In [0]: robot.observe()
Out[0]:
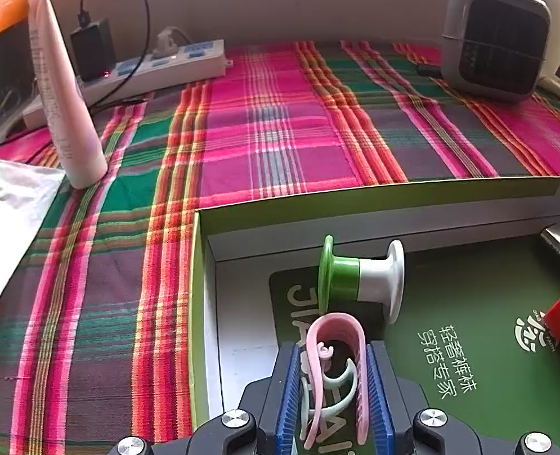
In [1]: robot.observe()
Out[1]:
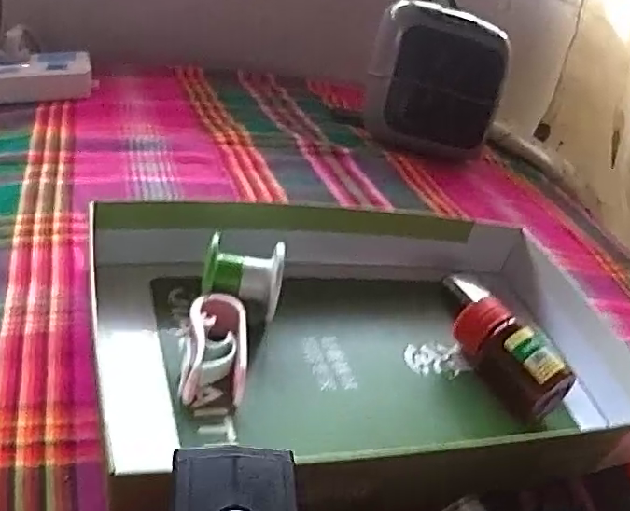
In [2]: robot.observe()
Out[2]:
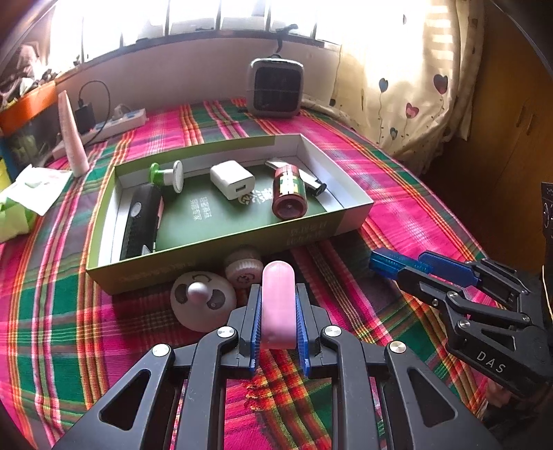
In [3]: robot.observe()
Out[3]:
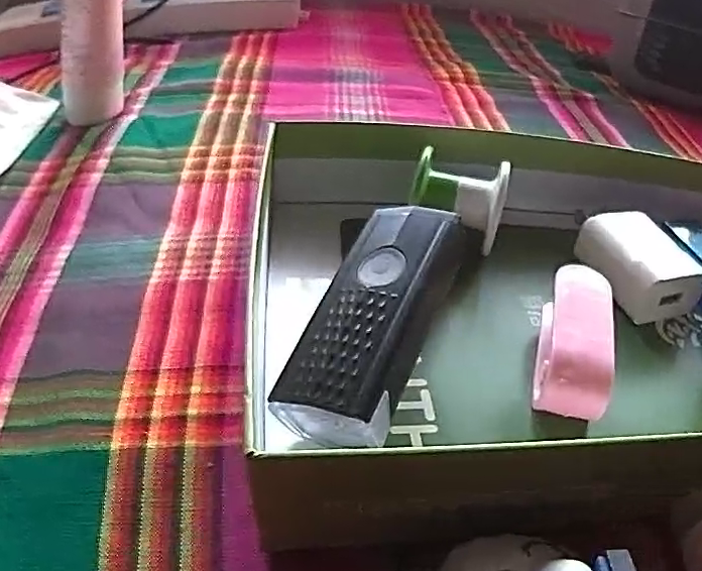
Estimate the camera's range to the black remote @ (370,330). 0.142 m
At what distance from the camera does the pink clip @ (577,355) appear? 0.151 m
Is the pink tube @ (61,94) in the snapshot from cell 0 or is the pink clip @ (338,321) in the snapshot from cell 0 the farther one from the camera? The pink tube
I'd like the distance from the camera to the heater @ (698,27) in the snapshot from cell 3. 0.370 m
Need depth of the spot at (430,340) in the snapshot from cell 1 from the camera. 0.269 m
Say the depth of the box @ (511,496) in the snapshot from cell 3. 0.121 m
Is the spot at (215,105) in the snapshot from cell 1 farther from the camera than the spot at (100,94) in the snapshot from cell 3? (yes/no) Yes
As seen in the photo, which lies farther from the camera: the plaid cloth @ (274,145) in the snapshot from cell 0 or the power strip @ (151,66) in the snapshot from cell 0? The power strip
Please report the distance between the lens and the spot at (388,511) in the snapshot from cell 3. 0.121 m
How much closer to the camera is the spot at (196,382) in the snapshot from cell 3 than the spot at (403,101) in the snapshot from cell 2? 0.267 m
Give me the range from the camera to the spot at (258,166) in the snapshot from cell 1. 0.391 m
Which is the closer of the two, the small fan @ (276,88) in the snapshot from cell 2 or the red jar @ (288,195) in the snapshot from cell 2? The red jar
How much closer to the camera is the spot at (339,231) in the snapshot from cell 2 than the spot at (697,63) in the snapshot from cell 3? 0.193 m
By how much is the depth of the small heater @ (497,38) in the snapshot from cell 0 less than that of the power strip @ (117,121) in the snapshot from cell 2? 0.060 m
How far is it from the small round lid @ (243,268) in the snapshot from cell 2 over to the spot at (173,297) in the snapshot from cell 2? 0.052 m
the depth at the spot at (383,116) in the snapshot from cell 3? 0.315 m
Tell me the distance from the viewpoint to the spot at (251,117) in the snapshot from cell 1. 0.480 m
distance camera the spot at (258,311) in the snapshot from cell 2 0.094 m
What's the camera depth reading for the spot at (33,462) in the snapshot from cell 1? 0.161 m
